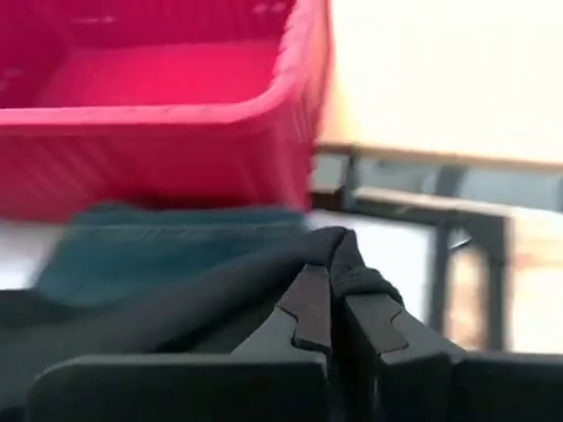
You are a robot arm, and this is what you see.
camera to the spot at pixel (112, 113) distance pls
(Unit: inches) Return JSON. Answer: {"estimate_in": 11.8}
What's the depth to the spot at pixel (156, 399)? (Unit: inches) Return JSON. Answer: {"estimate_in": 1.4}
Where along the depth axis is the spot at pixel (82, 253), counting from the camera? (Unit: inches) Return JSON. Answer: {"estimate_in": 14.5}
the depth at the spot at pixel (135, 162)? (Unit: inches) Return JSON. Answer: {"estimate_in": 13.6}
Depth to the spot at pixel (428, 213), please. (Unit: inches) Return JSON. Answer: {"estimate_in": 17.7}
